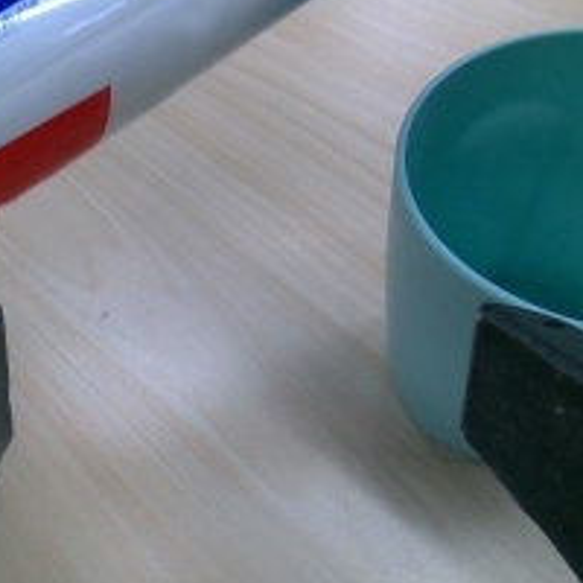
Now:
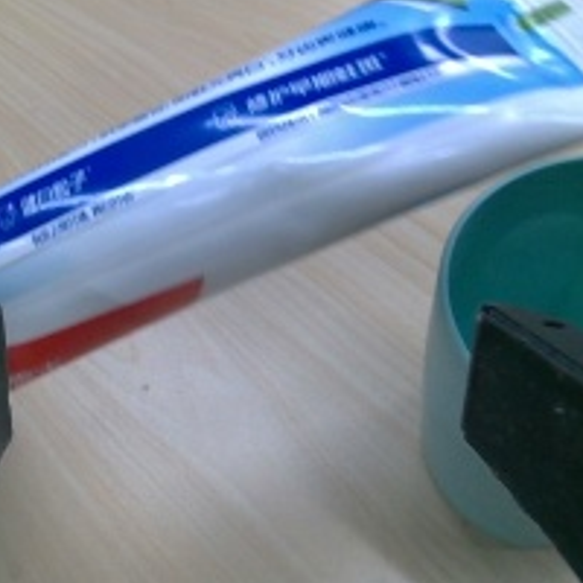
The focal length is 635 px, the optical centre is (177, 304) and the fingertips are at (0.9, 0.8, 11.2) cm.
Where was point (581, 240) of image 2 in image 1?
[551, 131]
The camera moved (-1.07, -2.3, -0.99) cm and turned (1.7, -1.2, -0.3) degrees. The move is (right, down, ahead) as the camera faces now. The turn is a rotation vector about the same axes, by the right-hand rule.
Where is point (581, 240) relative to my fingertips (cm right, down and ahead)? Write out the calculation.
Match in image 1: (551, 131)
Lens distortion: small
With the camera's turn undone = (551, 131) rotated by (-1.7, 1.2, 0.3) degrees = (567, 151)
Disparity in y = 151 - 240 = -89 px
Pixels from centre = 151 - 304 = -153 px
Depth = (focal length * move down - pixels from centre * move ahead) / disparity = (635 * (-2.3) - (-153) * (-0.99)) / (-89) = (-1460.5 - 151.47) / (-89) = -1611.97 / (-89) = 18.1 cm
Right of the camera = (x - centre x) * depth / focal length = (581 - 177) * 18.1 / 635 = 11.5 cm
Down from the camera = (y - centre y) * depth / focal length = (240 - 304) * 18.1 / 635 = -1.8 cm
Offset = (right, down, depth) - fingertips = (11.5, -1.8, 18.1) - (0.9, 0.8, 11.2) = (10.6, -2.6, 6.9) cm
Between the fingers? no
